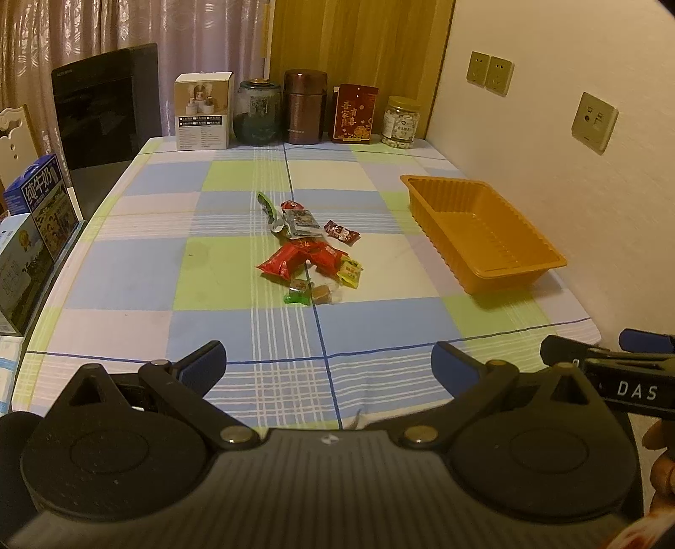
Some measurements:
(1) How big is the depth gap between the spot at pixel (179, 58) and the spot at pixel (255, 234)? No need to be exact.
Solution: about 752 mm
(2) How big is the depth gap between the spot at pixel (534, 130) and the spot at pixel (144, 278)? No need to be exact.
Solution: about 127 mm
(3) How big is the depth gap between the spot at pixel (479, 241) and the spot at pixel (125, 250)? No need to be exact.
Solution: about 123 mm
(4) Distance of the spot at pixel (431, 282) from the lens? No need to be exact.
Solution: about 437 mm
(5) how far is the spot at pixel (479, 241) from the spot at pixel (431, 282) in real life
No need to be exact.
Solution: about 179 mm
